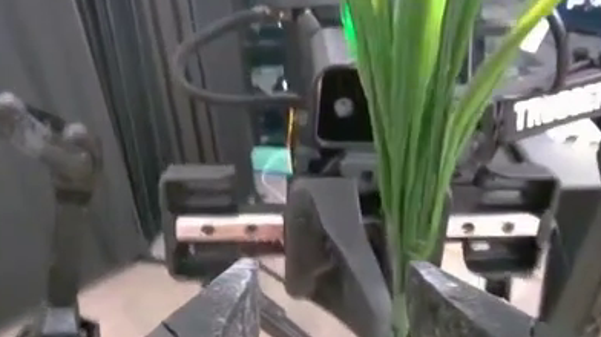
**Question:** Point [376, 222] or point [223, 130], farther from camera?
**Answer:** point [223, 130]

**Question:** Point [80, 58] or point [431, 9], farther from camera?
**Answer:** point [80, 58]

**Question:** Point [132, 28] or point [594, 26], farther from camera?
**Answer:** point [132, 28]

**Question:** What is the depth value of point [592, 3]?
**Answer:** about 42.0 inches

